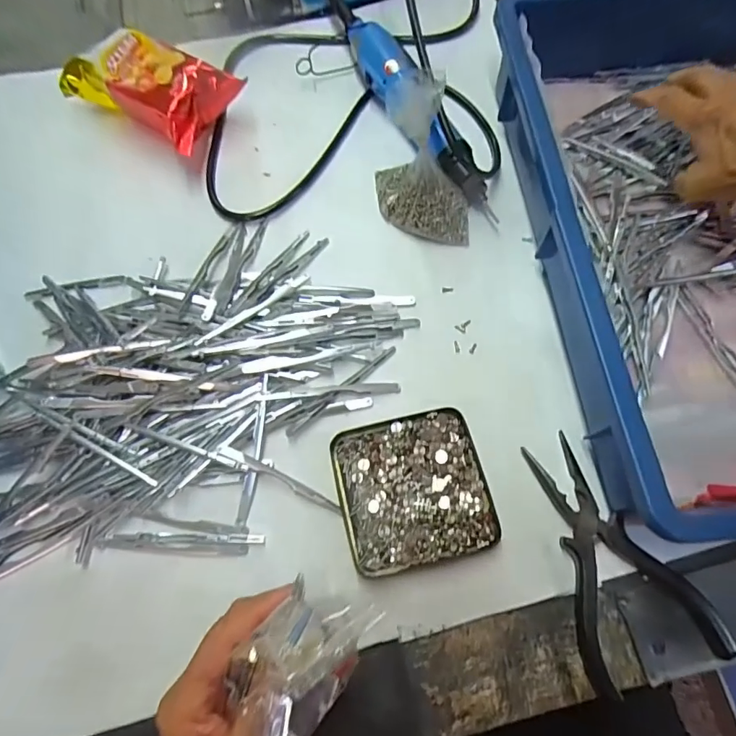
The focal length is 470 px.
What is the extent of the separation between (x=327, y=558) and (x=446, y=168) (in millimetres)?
309

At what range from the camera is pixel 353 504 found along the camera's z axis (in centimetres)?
31.4

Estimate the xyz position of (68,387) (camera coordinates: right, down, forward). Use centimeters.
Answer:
(-20.7, 1.4, 32.2)

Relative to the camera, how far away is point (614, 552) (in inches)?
11.92

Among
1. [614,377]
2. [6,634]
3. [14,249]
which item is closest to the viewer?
[614,377]

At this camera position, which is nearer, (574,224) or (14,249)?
(574,224)

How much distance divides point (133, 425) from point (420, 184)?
0.284 m

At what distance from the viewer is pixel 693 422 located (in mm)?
330

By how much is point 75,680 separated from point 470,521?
0.273 metres

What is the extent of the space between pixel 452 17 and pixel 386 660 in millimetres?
584

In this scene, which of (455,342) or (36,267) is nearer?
(455,342)

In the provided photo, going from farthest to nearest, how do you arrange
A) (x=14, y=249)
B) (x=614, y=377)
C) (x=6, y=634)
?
(x=14, y=249)
(x=6, y=634)
(x=614, y=377)

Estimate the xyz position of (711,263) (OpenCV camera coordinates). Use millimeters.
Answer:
(275, -84, 374)

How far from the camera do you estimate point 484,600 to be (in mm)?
299

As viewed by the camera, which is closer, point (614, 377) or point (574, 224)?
point (614, 377)

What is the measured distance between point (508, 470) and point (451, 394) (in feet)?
0.218

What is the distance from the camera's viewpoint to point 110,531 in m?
0.310

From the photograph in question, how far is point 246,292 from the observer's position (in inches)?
14.25

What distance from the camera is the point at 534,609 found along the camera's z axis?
0.297m

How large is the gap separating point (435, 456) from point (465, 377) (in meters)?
0.067

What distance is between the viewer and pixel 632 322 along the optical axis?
347mm

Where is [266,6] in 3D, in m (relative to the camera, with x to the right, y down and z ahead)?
(-0.103, -0.366, 0.473)

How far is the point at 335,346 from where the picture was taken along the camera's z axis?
349 millimetres
